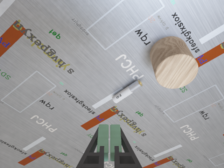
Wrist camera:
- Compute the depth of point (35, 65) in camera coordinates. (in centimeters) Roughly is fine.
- Its depth is about 26 centimeters.
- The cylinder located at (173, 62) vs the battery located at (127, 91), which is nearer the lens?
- That would be the cylinder.
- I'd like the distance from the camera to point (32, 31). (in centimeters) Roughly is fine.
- Approximately 23 centimeters.
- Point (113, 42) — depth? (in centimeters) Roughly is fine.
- The depth is 24 centimeters.
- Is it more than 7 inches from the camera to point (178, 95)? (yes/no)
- Yes
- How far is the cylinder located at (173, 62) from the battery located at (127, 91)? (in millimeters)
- Estimated: 81 millimeters.
